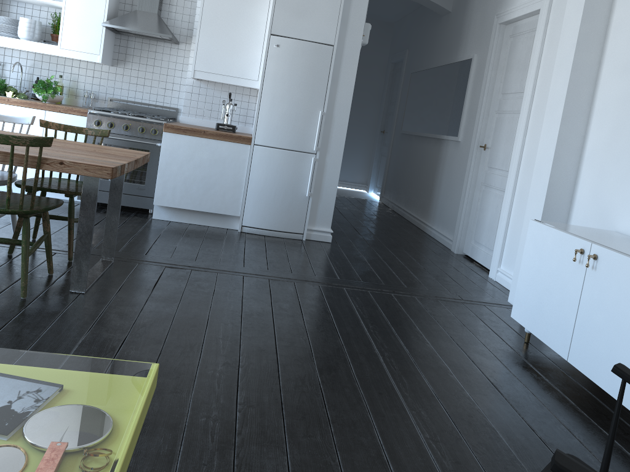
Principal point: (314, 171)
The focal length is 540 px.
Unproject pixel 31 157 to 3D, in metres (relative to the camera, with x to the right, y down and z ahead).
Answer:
(-1.39, -0.07, 2.65)

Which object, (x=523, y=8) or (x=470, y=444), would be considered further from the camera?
(x=523, y=8)

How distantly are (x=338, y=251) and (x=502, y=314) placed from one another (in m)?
1.56

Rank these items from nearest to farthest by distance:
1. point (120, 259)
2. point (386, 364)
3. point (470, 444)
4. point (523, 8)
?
point (470, 444)
point (386, 364)
point (120, 259)
point (523, 8)

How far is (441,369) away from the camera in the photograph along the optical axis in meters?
2.67

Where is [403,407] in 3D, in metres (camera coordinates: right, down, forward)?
(0.37, 0.97, 2.23)

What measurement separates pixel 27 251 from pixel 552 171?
3.29m

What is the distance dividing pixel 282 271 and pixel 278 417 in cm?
193

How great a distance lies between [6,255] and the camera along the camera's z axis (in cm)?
330

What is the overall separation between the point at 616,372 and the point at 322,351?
1.58 m

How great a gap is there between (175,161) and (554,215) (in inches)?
124

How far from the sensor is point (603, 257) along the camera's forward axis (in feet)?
8.41

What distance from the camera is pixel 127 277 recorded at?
10.7 feet

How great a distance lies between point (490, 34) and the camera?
558cm

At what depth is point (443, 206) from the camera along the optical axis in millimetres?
6148

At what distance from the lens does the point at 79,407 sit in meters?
7.83

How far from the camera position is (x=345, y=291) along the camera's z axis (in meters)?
3.69

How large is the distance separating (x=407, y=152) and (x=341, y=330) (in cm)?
515

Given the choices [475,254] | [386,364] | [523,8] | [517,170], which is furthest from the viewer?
[475,254]

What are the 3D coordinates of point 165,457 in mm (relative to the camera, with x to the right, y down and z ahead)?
(-465, 888, 1681)

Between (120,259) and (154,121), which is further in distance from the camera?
(154,121)

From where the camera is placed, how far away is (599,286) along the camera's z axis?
2563 millimetres

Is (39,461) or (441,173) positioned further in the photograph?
(39,461)
